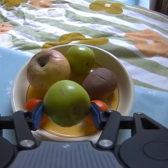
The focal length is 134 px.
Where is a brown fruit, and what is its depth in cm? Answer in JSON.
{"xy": [100, 83], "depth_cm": 19.9}
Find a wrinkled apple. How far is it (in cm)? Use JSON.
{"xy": [48, 68], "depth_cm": 19.3}
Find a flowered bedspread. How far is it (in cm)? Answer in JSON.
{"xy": [82, 20], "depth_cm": 79.4}
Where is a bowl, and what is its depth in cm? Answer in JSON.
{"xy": [127, 77], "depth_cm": 20.8}
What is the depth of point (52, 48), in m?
0.274
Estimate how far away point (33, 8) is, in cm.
101.6
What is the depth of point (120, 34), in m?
0.665
